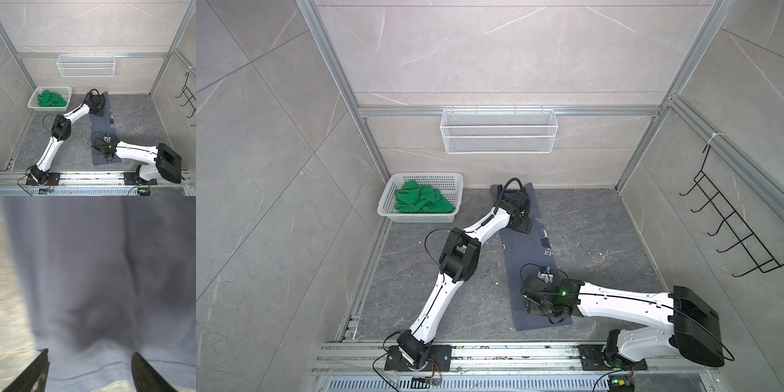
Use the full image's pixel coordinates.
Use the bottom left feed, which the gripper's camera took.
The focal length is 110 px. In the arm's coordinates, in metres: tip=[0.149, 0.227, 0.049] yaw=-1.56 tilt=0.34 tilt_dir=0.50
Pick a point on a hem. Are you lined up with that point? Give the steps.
Hem: pixel (110, 367)
Where the gripper would land: (95, 330)
Error right in the image: about 0.018 m
Error up in the image: about -0.047 m
Image right, in the arm's axes = (cos(yaw), sin(yaw)) = (cos(-1.56), sin(-1.56)) = (0.011, -1.000)
Image up, in the arm's axes = (-sin(yaw), cos(yaw)) = (1.000, 0.011)
Move = error right * image right + error up * image up = 0.018 * (0.011, -1.000) + (-0.047) * (1.000, 0.011) = (-0.047, -0.019) m
Goal = tip + move = (0.149, 0.227) + (-0.047, -0.019) = (0.102, 0.208) m
Distance to move = sqrt((-0.047)^2 + (-0.019)^2) = 0.051 m
Lined up (within 0.02 m)? 0.051 >= 0.02, so no
